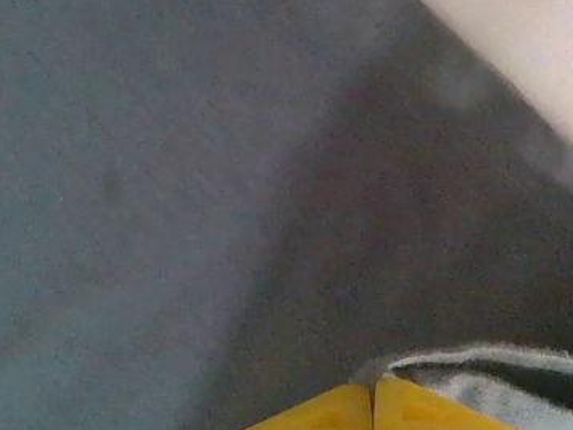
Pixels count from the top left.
1. What distance is the point at (197, 305) from the camera at?
(A) 22.3 centimetres
(B) 37.8 centimetres
(A) 22.3 centimetres
2. What's the z-distance of the point at (161, 15) from the camera?
(A) 8.5 centimetres
(B) 12.7 centimetres
(C) 19.1 centimetres
(C) 19.1 centimetres
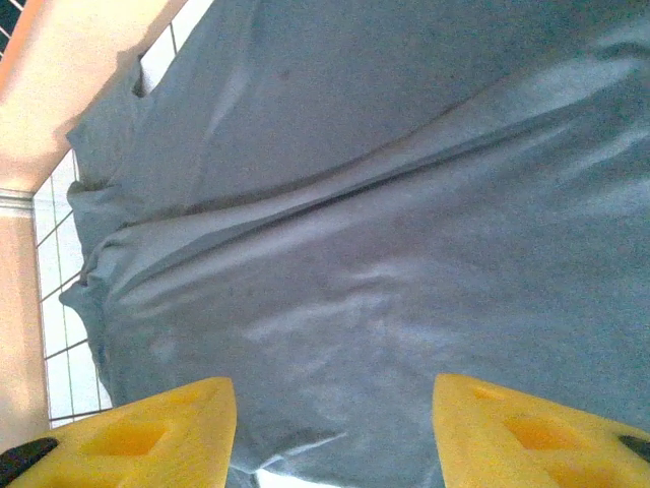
3. What distance is the point at (296, 148) from the camera at?
(A) 22.4 centimetres
(B) 31.8 centimetres
(B) 31.8 centimetres
4. What's the z-distance of the point at (549, 332) from the camera?
(A) 12.7 centimetres
(B) 20.3 centimetres
(B) 20.3 centimetres
